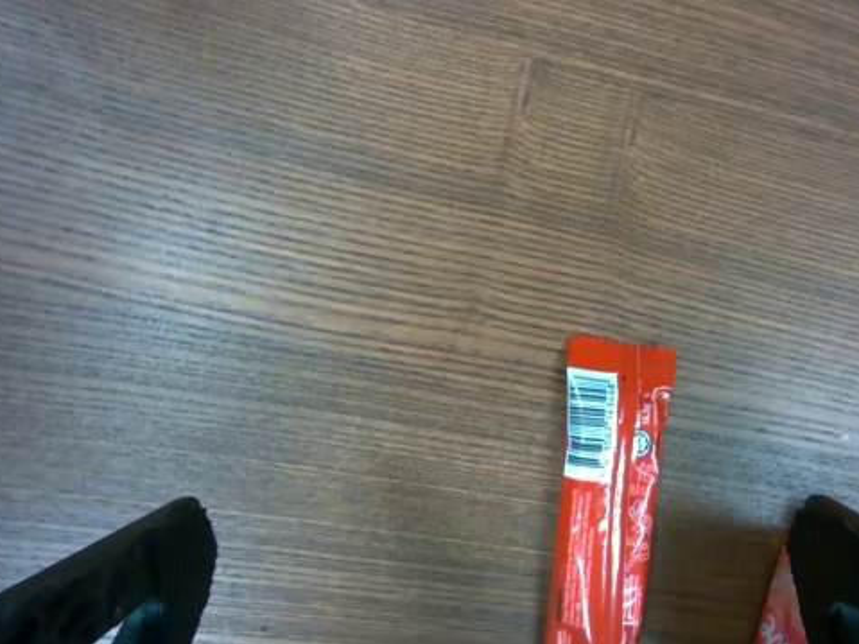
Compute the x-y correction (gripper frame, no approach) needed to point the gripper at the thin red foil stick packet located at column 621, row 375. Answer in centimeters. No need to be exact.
Right: 4 cm / down: 2 cm.
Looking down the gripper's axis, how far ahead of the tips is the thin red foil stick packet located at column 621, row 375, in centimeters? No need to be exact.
8 cm.
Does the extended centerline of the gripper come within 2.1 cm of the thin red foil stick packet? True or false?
False.
